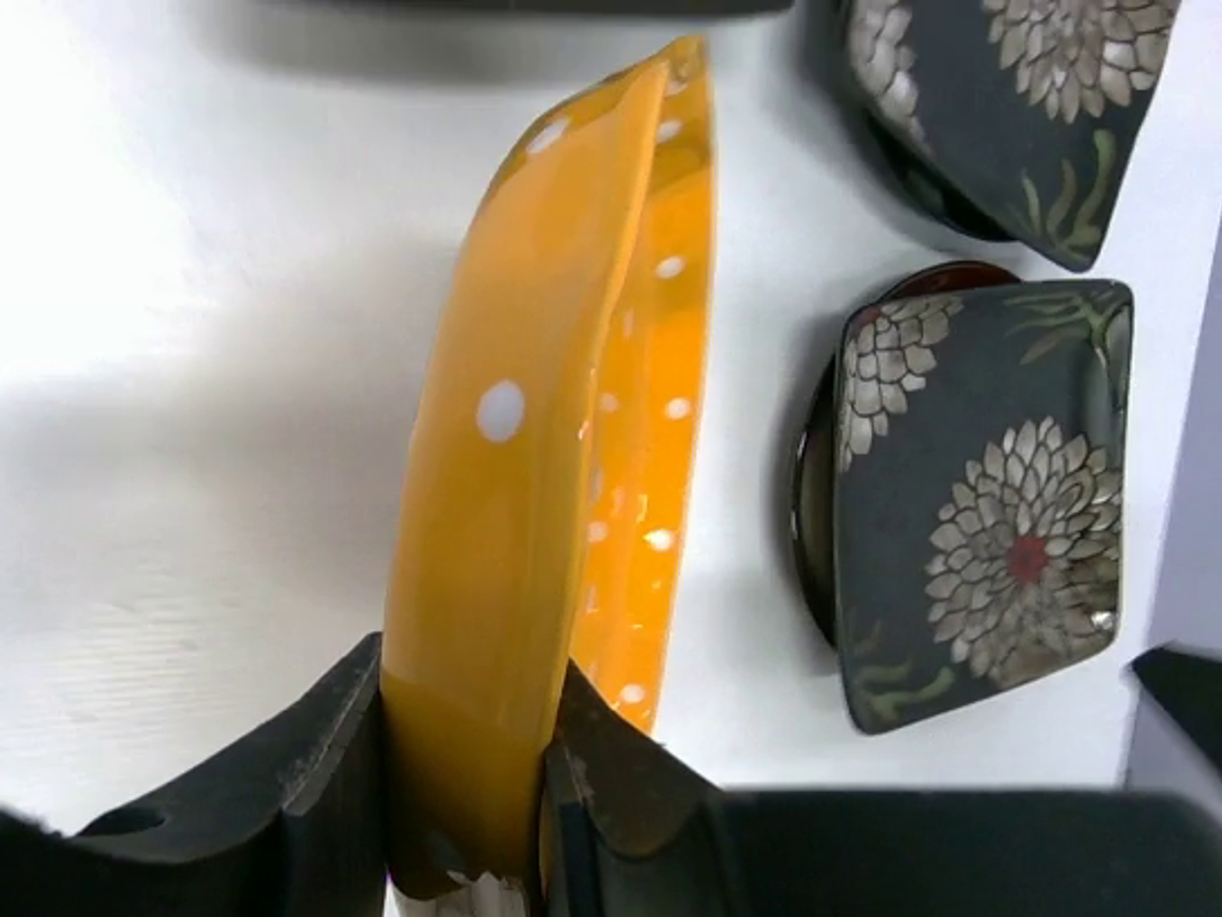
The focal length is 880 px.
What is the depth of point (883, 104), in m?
0.341
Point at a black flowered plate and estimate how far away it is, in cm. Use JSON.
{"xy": [980, 398], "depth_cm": 40.9}
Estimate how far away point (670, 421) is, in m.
0.231
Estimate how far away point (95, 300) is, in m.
0.261
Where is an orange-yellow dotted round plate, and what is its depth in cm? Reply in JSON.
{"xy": [549, 455], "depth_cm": 8.9}
